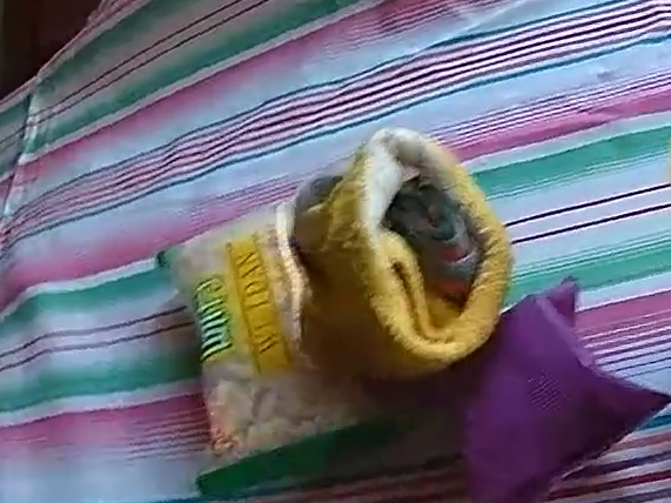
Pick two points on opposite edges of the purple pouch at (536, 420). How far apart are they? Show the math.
Real size: about 3.4 cm
Opposite edges: (484, 355), (576, 469)
Size in the image = sqrt((576 - 484)^2 + (469 - 355)^2) = 146 px
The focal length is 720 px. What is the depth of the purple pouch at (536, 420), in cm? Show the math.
Distance from the camera = focal length * real size / size in the image = 720 * 3.4 / 146 = 16.8 cm
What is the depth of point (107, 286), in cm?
29.5
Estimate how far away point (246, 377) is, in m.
0.206
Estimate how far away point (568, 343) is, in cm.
16.3
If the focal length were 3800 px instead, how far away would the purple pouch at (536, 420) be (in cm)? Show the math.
Distance from the camera = focal length * real size / size in the image = 3800 * 3.4 / 146 = 88.5 cm
